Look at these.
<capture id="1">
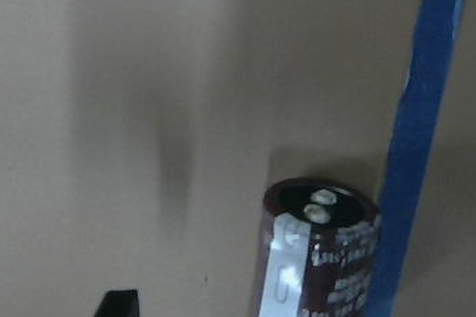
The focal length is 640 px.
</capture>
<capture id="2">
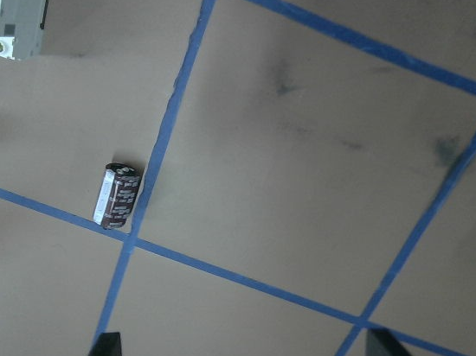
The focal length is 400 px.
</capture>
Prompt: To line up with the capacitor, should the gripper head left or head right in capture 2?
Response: left

